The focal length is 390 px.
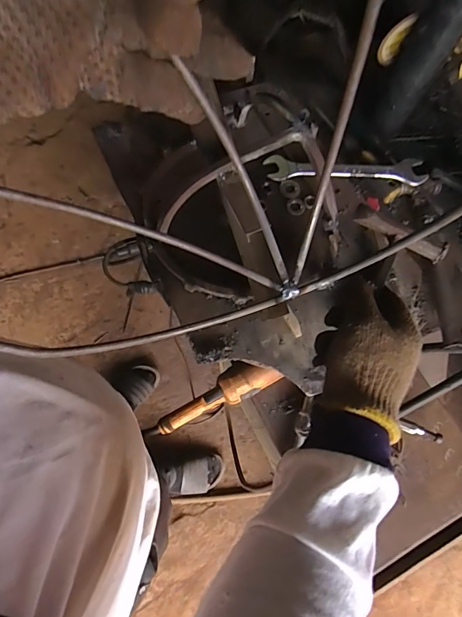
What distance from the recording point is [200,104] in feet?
0.667

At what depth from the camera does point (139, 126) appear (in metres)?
0.512

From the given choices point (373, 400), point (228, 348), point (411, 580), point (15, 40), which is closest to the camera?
point (15, 40)

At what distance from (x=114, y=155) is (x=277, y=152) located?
0.703 ft

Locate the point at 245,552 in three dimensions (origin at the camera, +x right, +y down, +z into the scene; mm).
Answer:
(10, 170, 273)

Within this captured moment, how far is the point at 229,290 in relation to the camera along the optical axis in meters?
0.462

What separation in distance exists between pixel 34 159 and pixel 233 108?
1.190 metres

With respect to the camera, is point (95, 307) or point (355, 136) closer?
point (355, 136)

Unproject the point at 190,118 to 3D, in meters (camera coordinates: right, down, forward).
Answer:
(-0.021, -0.100, 0.206)

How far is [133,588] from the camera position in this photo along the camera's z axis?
0.386 metres

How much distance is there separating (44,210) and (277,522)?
130.6 centimetres

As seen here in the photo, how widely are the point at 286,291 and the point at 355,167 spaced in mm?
334

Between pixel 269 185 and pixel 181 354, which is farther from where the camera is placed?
pixel 181 354

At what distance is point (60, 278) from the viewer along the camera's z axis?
1.364 metres

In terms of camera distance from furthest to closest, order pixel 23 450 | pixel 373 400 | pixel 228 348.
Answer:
1. pixel 228 348
2. pixel 373 400
3. pixel 23 450

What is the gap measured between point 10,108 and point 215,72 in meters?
0.092

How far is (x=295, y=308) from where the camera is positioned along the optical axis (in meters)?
0.468

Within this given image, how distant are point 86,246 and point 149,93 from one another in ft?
4.200

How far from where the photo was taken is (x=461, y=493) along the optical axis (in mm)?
687

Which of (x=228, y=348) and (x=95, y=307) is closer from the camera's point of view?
(x=228, y=348)

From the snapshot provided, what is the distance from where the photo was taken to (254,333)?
1.498 feet

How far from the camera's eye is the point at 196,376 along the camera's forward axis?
125.7cm

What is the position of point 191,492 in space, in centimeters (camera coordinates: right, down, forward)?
(-11.5, 53.6, 114.1)
